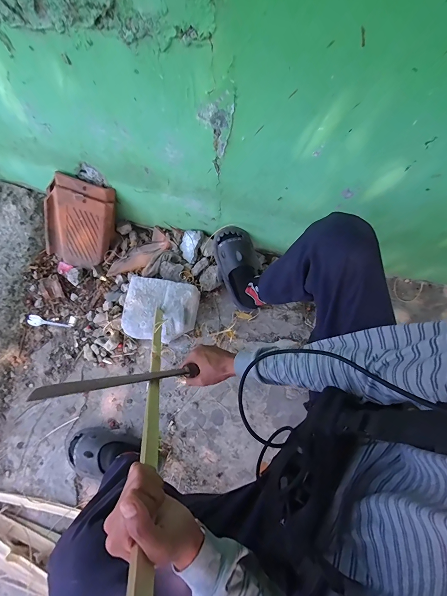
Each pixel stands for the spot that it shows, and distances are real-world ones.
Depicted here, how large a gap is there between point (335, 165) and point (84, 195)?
28.78 inches

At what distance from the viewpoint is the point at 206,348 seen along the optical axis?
62.6 centimetres

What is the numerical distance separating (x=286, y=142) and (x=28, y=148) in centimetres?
76.0

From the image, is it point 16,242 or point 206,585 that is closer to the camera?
point 206,585

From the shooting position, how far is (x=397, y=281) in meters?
0.965

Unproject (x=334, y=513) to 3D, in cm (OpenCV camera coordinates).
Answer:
(16.4, 32.0, 42.4)

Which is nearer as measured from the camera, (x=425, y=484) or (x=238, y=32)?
(x=425, y=484)

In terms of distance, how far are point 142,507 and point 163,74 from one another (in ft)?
2.140

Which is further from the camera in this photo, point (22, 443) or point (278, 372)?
point (22, 443)

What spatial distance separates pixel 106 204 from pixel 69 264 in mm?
312

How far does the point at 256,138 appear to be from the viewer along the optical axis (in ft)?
1.939

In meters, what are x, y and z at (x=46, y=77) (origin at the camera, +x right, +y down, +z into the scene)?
(-0.363, -0.452, 0.587)

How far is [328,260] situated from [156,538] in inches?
17.33

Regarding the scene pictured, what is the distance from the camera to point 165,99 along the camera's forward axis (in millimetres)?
565

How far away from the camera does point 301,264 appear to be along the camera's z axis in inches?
21.61

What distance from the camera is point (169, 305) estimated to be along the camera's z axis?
93.4 cm

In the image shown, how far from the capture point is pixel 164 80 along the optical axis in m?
0.525

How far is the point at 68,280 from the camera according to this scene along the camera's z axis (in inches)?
41.25

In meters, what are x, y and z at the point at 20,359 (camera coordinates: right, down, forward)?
(-0.706, 0.215, 0.996)

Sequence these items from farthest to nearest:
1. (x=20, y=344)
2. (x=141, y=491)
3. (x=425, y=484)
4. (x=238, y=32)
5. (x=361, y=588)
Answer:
(x=20, y=344)
(x=238, y=32)
(x=361, y=588)
(x=425, y=484)
(x=141, y=491)

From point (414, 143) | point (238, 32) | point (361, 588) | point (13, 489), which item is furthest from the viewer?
point (13, 489)

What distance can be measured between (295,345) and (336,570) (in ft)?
1.976

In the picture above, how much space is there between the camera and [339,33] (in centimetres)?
39.9
